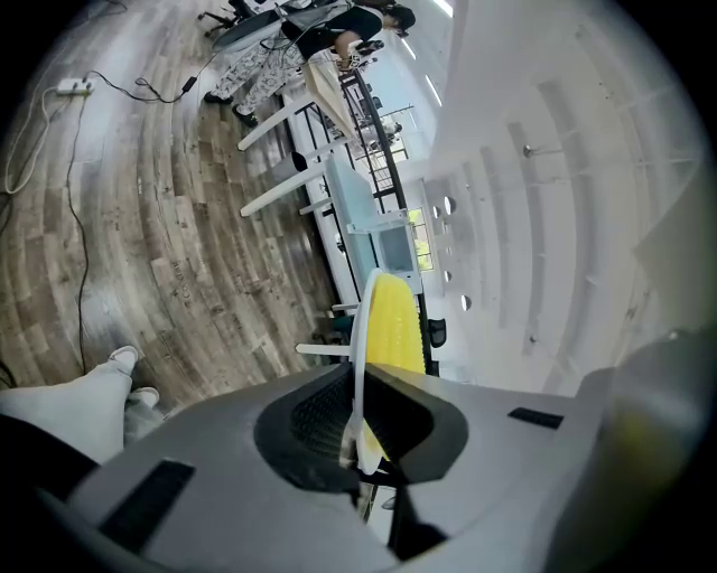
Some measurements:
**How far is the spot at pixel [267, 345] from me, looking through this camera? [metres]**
From the viewpoint of this photo, the spot at pixel [267, 345] is 1.082 metres away.

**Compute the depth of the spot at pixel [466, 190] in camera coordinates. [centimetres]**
Along the camera's viewing axis, the spot at pixel [466, 190] is 458.9 centimetres out.

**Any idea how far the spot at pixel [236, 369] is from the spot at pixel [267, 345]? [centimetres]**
distance from the spot at pixel [236, 369] to the spot at pixel [267, 345] is roughly 27.5 centimetres

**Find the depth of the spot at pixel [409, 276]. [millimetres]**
The range from the camera to the spot at pixel [409, 276] is 1029 millimetres.

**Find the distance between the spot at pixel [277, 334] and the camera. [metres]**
The estimated depth of the spot at pixel [277, 334] from the camera is 1.180 metres.

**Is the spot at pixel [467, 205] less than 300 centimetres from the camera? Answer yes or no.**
no

